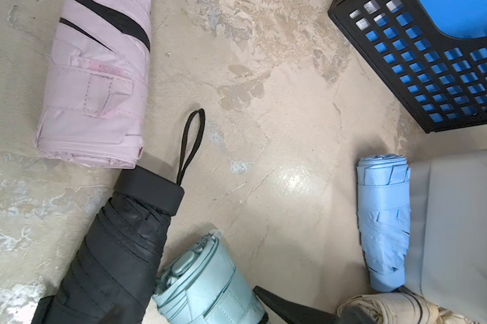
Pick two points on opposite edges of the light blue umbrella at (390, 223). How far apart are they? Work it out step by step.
Physical size ~ 6.4 cm
Edge pixels: (358, 223), (410, 223)
Size in the image = 410 - 358 = 52 px
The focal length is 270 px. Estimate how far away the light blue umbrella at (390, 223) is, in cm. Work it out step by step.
Depth = focal length * physical size / size in the image = 270 * 6.4 / 52 = 33.2 cm
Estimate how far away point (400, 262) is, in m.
0.346
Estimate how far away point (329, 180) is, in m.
0.339
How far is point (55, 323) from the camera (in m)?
0.176
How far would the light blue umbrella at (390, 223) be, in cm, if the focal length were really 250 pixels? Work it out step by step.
Depth = focal length * physical size / size in the image = 250 * 6.4 / 52 = 30.8 cm
